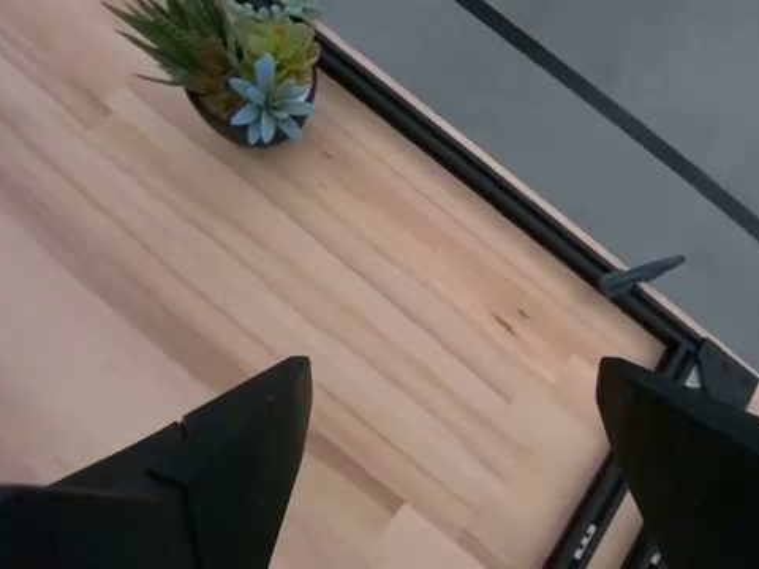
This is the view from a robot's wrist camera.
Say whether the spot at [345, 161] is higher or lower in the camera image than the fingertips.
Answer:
Higher.
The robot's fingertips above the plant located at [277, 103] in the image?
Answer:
No.
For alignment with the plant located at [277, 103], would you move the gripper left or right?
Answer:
Left.
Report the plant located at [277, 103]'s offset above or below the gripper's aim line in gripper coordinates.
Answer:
Up: 5.2 centimeters.
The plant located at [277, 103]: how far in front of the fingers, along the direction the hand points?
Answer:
~29.9 centimeters.
